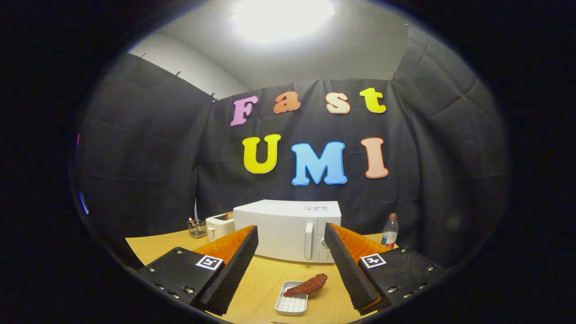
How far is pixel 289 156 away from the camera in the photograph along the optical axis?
3.114 feet

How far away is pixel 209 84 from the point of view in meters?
1.56

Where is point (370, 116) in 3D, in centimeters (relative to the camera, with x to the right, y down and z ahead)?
(55.1, -42.0, 88.7)

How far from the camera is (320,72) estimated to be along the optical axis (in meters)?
2.00

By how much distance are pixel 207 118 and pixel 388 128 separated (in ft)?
5.11

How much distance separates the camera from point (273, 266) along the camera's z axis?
16.28 inches

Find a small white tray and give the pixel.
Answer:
(291,304)

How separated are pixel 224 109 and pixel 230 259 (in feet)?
4.78

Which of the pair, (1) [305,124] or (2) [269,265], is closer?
(2) [269,265]

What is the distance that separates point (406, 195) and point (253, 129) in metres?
1.21

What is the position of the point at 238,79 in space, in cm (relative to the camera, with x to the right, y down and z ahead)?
(-103.5, -192.1, 219.1)

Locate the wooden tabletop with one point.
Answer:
(153, 245)

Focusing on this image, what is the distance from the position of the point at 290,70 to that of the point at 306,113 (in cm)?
180.5

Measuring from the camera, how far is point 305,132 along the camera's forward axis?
3.147 ft

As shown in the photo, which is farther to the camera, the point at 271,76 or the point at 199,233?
the point at 271,76

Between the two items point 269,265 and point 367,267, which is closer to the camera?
point 367,267

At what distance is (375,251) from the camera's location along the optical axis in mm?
78

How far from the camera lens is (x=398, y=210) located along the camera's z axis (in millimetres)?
694

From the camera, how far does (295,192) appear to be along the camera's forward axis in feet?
2.92
